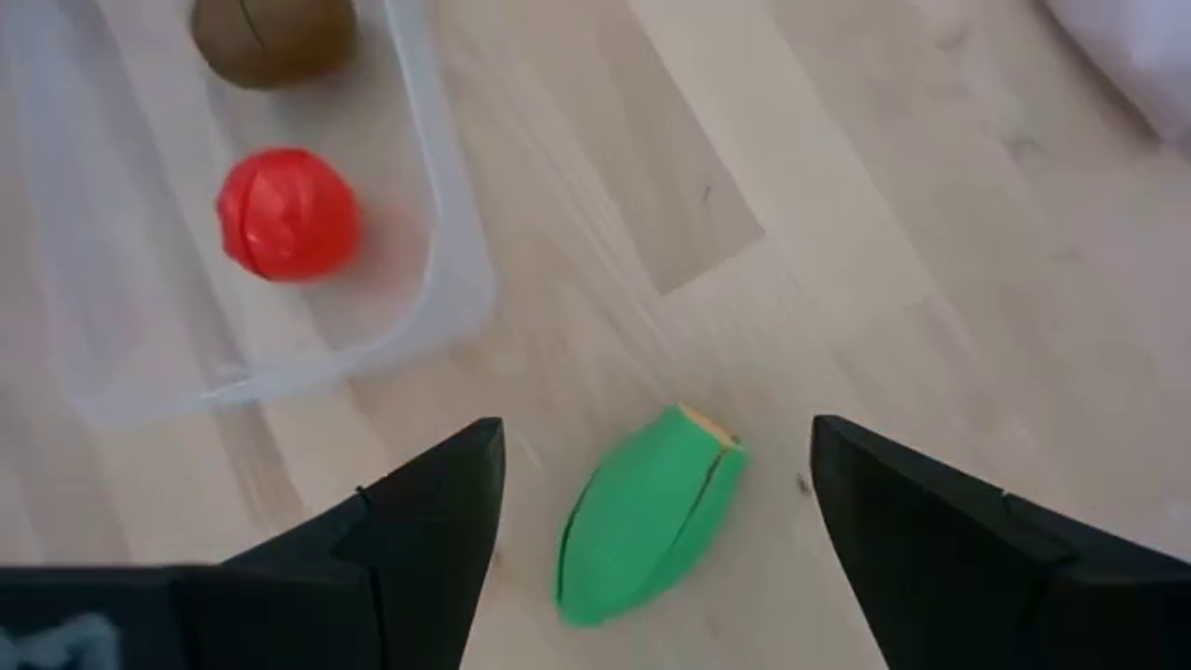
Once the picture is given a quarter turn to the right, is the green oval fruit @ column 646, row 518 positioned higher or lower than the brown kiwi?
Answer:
lower
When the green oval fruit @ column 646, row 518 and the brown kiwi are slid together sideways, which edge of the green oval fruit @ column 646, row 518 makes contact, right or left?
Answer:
left
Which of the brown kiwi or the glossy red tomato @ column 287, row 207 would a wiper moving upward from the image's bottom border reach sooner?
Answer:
the glossy red tomato
